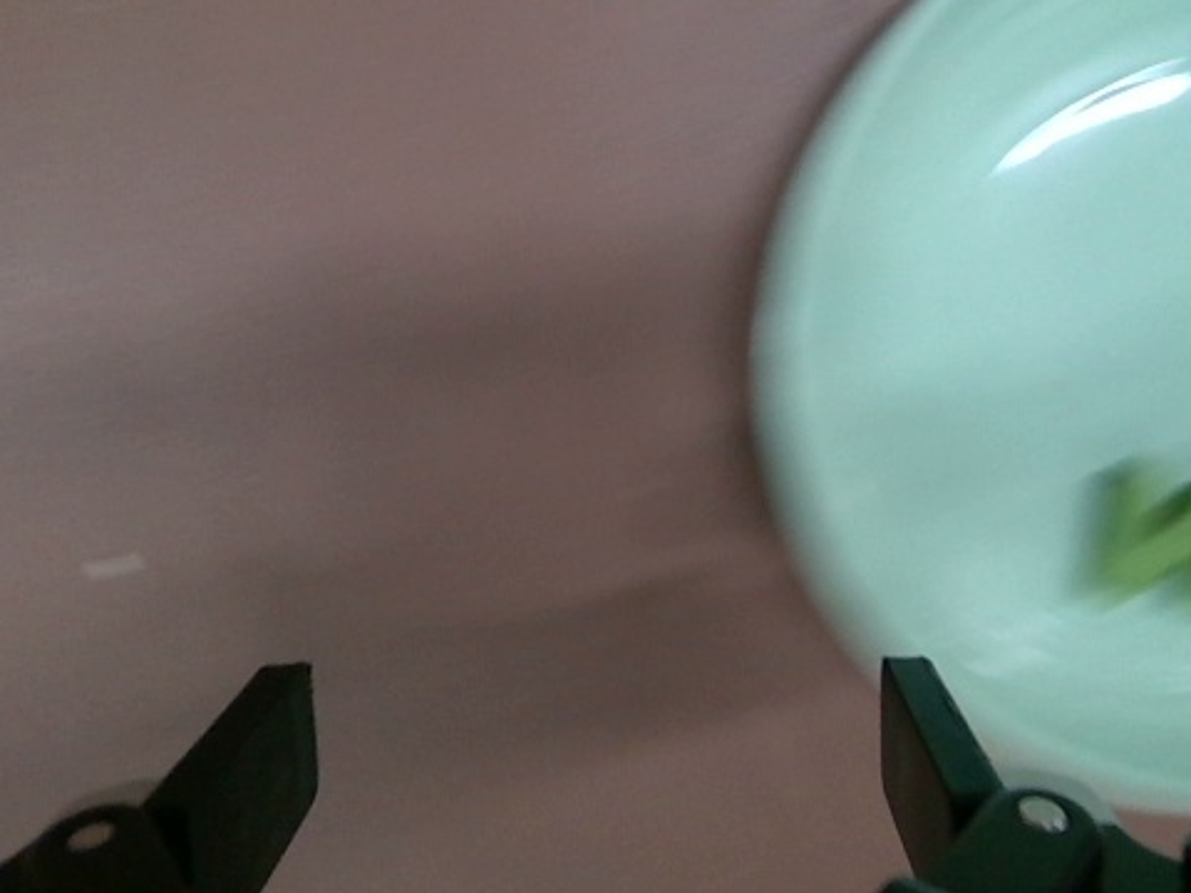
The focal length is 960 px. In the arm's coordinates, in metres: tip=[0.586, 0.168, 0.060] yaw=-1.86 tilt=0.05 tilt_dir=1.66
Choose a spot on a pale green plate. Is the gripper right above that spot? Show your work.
Pale green plate: at (1115, 212)
Spot straight below the gripper: (623, 546)
Error right in the image ≈ 0.109 m
Error up in the image ≈ 0.077 m
Image right, in the arm's axes = (cos(yaw), sin(yaw)) = (cos(-1.86), sin(-1.86)) = (-0.285, -0.958)
Image up, in the arm's axes = (-sin(yaw), cos(yaw)) = (0.958, -0.285)
Move = error right × image right + error up × image up = 0.109 × (-0.285, -0.958) + 0.077 × (0.958, -0.285) = (0.043, -0.126) m
Target = tip + move = (0.586, 0.168) + (0.043, -0.126) = (0.629, 0.042) m
Length of the move = √(0.043² + (-0.126)²) = 0.133 m
Lined up (within 0.02 m)? 0.133 ≥ 0.02, so no
